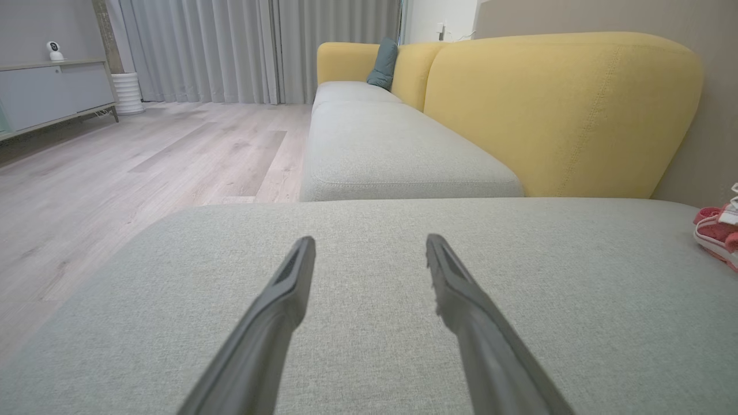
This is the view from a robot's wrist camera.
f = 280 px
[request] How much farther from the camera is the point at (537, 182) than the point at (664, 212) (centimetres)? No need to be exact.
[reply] 23
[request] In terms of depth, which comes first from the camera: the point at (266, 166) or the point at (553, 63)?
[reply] point at (553, 63)
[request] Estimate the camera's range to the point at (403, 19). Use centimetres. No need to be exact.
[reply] 311
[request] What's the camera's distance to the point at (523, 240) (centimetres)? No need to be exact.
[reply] 37
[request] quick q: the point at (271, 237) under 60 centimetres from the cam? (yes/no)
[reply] yes
